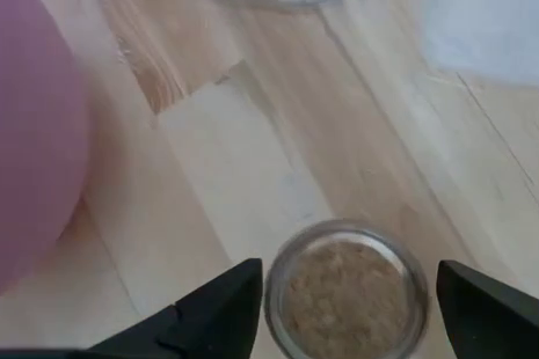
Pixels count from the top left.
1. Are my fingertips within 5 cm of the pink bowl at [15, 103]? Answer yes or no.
No
